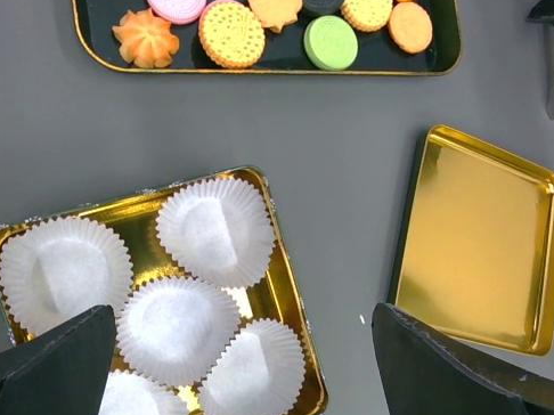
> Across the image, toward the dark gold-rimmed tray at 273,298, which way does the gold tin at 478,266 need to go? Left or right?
Left
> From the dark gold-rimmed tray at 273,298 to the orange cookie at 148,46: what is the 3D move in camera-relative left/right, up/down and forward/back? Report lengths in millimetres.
Left: 86 millimetres, up: 174 millimetres, back: 8 millimetres
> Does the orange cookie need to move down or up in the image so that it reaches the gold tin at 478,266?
Down
